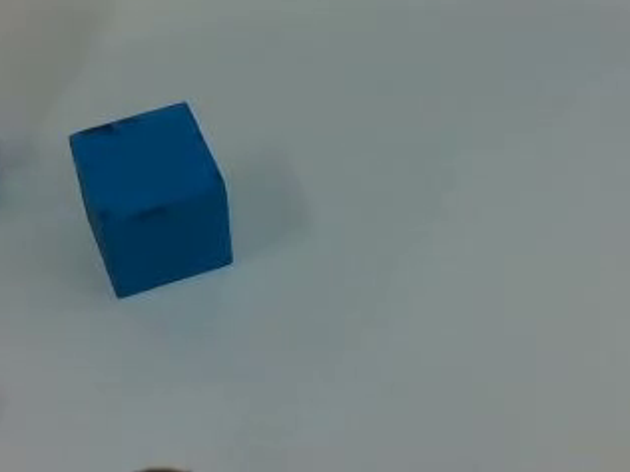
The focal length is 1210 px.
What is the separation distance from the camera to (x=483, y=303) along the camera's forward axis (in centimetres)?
48.0

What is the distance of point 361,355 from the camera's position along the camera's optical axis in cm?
46.5

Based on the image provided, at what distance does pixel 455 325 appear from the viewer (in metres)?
0.47

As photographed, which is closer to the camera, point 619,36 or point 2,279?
point 2,279

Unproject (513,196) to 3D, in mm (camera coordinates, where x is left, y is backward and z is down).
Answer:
(-83, -516, -17)

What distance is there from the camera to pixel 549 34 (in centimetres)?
57.9

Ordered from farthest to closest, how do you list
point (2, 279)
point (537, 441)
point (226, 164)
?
point (226, 164)
point (2, 279)
point (537, 441)

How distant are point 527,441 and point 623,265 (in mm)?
92

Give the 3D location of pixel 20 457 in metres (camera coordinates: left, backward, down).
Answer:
(0.107, -0.439, 0.081)

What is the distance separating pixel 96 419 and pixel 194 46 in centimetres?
20.7

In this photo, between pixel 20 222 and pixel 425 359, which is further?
pixel 20 222

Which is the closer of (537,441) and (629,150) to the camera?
(537,441)

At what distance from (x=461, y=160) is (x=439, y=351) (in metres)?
0.10

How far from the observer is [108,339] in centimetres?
47.1

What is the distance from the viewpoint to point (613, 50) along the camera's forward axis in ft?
1.87

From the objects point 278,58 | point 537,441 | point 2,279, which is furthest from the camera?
point 278,58

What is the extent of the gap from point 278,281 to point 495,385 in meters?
0.10

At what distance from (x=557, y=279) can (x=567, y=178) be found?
55 millimetres

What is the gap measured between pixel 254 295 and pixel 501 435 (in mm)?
111

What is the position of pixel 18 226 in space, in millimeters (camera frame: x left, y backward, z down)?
(126, -509, -4)

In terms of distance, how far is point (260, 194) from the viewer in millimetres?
519

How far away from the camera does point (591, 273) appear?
1.603 feet

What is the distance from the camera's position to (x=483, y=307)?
0.48 metres
